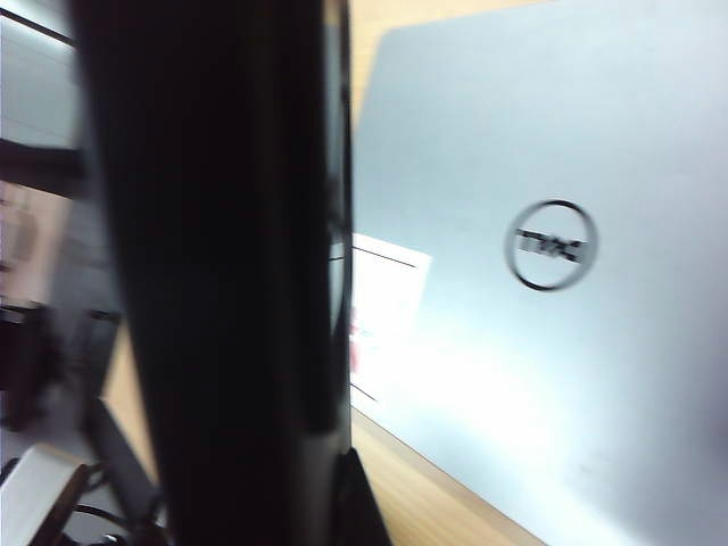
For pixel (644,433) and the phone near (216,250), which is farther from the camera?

Pixel (644,433)

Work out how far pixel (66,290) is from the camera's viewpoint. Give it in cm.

Approx. 295.8 cm

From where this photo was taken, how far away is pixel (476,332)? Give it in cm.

Approx. 24.3 cm

